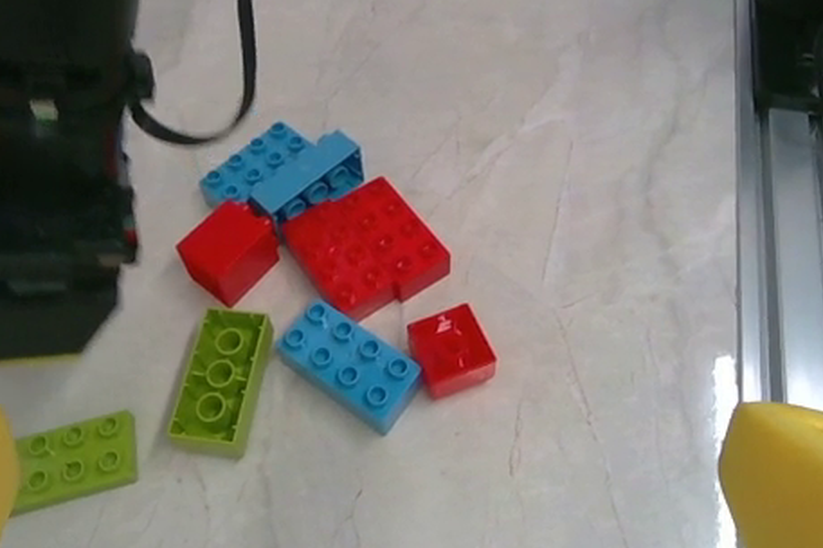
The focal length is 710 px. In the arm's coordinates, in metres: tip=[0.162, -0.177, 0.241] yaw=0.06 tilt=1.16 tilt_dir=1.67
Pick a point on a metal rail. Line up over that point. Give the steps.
Metal rail: at (813, 228)
Spot straight below the gripper: below the image
Error right in the image ≈ 0.217 m
Error up in the image ≈ 0.185 m
Image right, in the arm's axes = (cos(yaw), sin(yaw)) = (cos(0.06), sin(0.06)) = (0.998, 0.060)
Image up, in the arm's axes = (-sin(yaw), cos(yaw)) = (-0.060, 0.998)
Move = error right * image right + error up * image up = 0.217 * (0.998, 0.060) + 0.185 * (-0.060, 0.998) = (0.205, 0.198) m
Target = tip + move = (0.162, -0.177) + (0.205, 0.198) = (0.367, 0.021) m
Distance to move = sqrt(0.205^2 + 0.198^2) = 0.285 m
Lined up before moving (within 0.02 m)? 0.285 >= 0.02, so no
